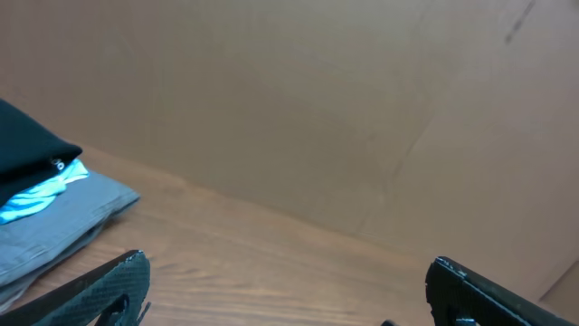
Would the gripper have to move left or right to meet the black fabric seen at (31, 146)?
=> left
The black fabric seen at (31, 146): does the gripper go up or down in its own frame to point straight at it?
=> down
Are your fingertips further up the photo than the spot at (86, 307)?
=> yes
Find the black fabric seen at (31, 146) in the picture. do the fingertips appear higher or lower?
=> lower
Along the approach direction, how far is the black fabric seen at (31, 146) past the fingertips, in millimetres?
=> 223 mm
